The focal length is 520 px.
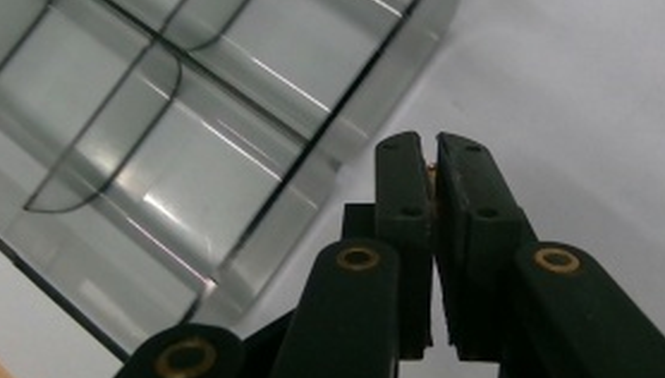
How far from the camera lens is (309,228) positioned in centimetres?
15.8

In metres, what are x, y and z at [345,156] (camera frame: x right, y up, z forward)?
(0.004, 0.009, 0.148)

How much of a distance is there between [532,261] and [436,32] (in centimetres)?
9.9

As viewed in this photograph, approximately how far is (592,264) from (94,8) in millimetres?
175

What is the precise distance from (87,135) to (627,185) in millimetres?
167

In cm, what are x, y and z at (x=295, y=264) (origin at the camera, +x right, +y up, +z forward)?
(-1.1, -2.2, 15.8)

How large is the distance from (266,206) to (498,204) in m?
0.054

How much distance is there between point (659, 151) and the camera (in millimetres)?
140

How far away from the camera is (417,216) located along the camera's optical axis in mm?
77

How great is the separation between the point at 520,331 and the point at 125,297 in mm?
130

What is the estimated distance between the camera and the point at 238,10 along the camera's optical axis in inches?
6.65

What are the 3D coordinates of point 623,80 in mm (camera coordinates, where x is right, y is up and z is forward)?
(86, 32, 144)

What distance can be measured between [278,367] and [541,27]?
0.136 m

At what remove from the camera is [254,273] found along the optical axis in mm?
150

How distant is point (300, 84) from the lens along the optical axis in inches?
6.36

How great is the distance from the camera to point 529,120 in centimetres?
14.8

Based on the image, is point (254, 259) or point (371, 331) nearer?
point (371, 331)

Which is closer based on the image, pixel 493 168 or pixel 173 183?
pixel 493 168

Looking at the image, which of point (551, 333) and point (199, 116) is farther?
point (199, 116)

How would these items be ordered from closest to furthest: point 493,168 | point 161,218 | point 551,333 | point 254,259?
point 551,333, point 493,168, point 254,259, point 161,218

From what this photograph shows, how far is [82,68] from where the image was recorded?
0.177m

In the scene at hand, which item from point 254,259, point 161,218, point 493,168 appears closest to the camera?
point 493,168

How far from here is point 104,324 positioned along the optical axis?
0.544ft
